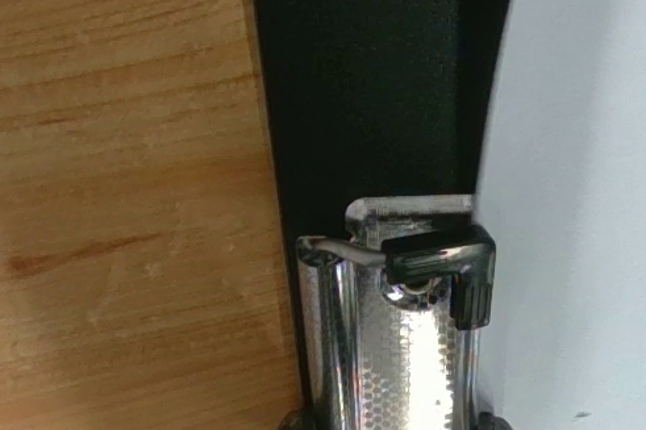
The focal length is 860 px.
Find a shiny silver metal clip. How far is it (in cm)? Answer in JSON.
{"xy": [395, 287], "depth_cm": 12.8}
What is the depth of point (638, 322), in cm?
15.9
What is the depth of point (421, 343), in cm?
13.5
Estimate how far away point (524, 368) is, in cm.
15.6
